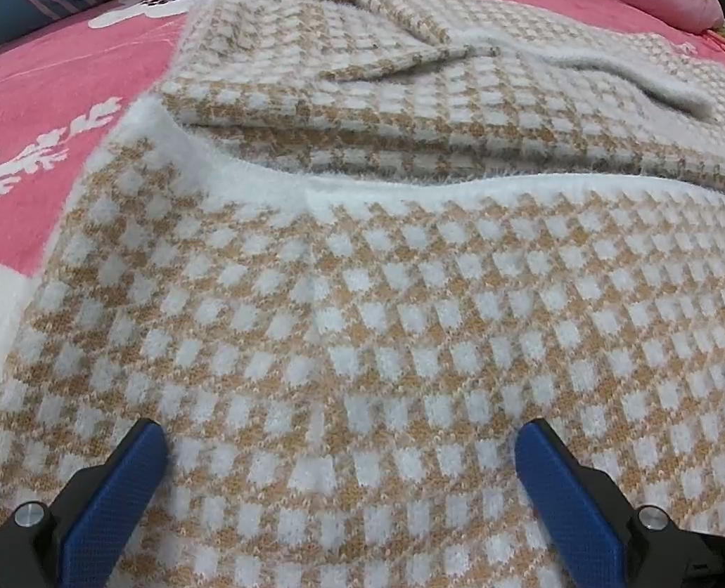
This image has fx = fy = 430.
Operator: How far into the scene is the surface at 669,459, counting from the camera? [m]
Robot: 0.089 m
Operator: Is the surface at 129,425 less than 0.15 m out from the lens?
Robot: Yes
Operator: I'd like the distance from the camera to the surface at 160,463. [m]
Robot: 0.094 m
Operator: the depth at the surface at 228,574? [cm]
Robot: 8.2 cm
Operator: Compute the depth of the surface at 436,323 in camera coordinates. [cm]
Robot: 11.8 cm
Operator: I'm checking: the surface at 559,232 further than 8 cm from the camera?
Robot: Yes
